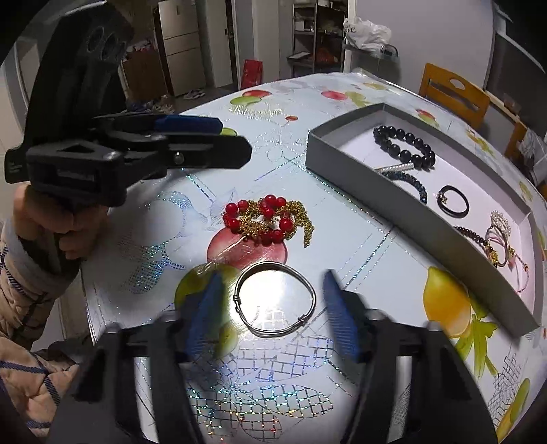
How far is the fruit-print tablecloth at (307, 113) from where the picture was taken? 27.6 cm
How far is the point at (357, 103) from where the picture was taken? 31.9 cm
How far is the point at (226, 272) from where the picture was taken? 13.0 cm
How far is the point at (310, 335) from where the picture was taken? 10.5 cm
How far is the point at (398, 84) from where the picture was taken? 93.9 cm
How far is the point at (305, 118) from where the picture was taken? 26.4 cm
